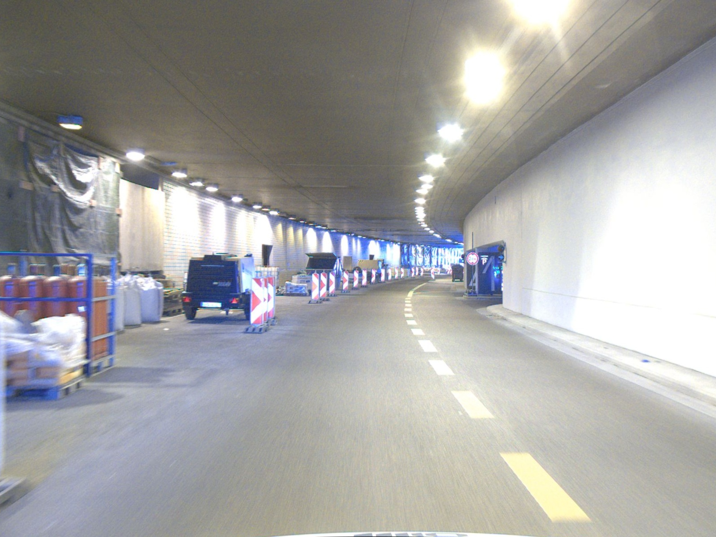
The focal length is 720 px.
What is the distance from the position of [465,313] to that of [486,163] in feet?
17.2

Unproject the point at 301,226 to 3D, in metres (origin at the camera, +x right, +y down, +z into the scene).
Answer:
(-4.10, -2.93, 52.43)

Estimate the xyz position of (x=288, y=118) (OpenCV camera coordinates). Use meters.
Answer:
(-1.46, -3.00, 15.18)

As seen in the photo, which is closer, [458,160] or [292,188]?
[458,160]

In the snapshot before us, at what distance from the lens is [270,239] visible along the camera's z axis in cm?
4294

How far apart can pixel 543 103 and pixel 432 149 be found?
19.1 ft

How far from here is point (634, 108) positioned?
40.6ft

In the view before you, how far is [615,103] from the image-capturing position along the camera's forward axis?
13.2 meters

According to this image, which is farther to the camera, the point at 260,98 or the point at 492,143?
the point at 492,143

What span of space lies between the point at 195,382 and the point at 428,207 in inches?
1139

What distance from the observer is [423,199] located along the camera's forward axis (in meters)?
31.6

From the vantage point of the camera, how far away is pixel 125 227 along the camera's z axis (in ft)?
68.5

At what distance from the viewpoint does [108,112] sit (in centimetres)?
1499

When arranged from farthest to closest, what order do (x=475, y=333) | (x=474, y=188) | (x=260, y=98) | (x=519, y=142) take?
1. (x=474, y=188)
2. (x=519, y=142)
3. (x=475, y=333)
4. (x=260, y=98)

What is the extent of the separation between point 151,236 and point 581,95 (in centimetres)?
1488

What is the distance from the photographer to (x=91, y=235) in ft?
61.1

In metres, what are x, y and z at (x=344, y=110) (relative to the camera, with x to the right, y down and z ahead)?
(-0.27, -2.97, 14.26)

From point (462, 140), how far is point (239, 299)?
272 inches

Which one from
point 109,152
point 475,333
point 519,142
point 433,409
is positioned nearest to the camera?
point 433,409

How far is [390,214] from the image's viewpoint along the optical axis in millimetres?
43408

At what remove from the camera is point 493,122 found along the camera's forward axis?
49.9 feet

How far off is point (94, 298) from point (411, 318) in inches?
478

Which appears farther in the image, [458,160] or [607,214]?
[458,160]
